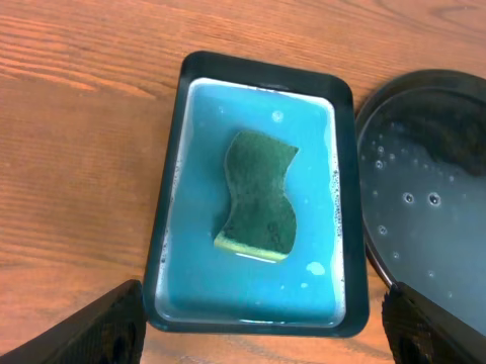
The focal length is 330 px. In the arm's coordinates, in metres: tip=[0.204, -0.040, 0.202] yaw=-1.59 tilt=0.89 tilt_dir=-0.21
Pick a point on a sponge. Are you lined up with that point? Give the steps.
Sponge: pixel (261, 196)
Going straight down, the gripper lands at: (208, 316)
Gap right in the picture: about 0.040 m
Gap up in the picture: about 0.105 m
Picture right, in the arm's axes = (cos(yaw), sin(yaw)) = (cos(-1.59), sin(-1.59)) = (-0.019, -1.000)
Picture up, in the arm's axes = (-sin(yaw), cos(yaw)) = (1.000, -0.019)
Move = gap right * picture right + gap up * picture up = 0.040 * (-0.019, -1.000) + 0.105 * (1.000, -0.019) = (0.104, -0.042) m
Goal = tip + move = (0.204, -0.040) + (0.104, -0.042) = (0.308, -0.082) m
Length of the move = sqrt(0.104^2 + (-0.042)^2) = 0.112 m
Lined up (within 0.02 m)? 0.112 >= 0.02, so no
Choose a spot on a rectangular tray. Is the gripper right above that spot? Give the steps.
Rectangular tray: pixel (167, 203)
Going straight down, the gripper lands at: (208, 316)
Gap right in the picture: about -0.045 m
Gap up in the picture: about 0.097 m
Picture right, in the arm's axes = (cos(yaw), sin(yaw)) = (cos(-1.59), sin(-1.59)) = (-0.019, -1.000)
Picture up, in the arm's axes = (-sin(yaw), cos(yaw)) = (1.000, -0.019)
Move = gap right * picture right + gap up * picture up = -0.045 * (-0.019, -1.000) + 0.097 * (1.000, -0.019) = (0.098, 0.043) m
Goal = tip + move = (0.204, -0.040) + (0.098, 0.043) = (0.302, 0.003) m
Length of the move = sqrt(0.098^2 + 0.043^2) = 0.107 m
Lined up (within 0.02 m)? 0.107 >= 0.02, so no
